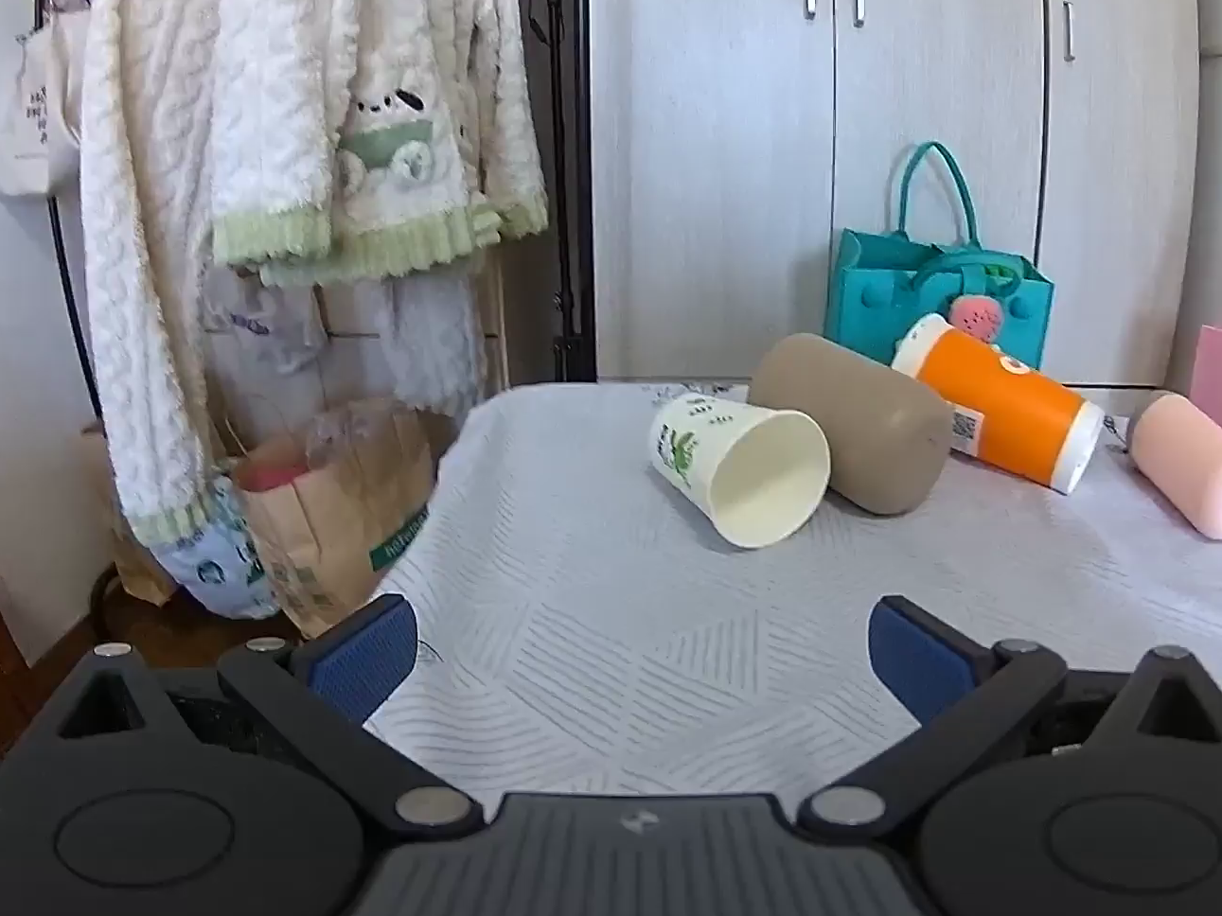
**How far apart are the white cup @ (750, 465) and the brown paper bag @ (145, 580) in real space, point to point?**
Roughly 120.0 cm.

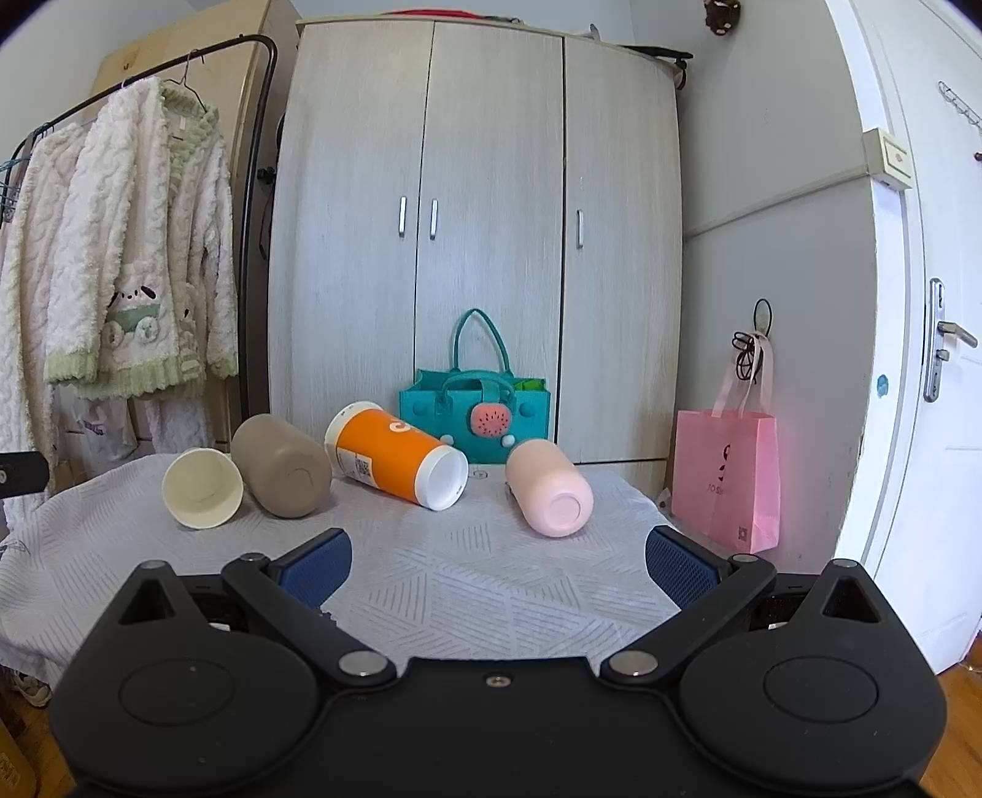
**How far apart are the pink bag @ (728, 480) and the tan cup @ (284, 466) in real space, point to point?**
Roughly 78.8 cm.

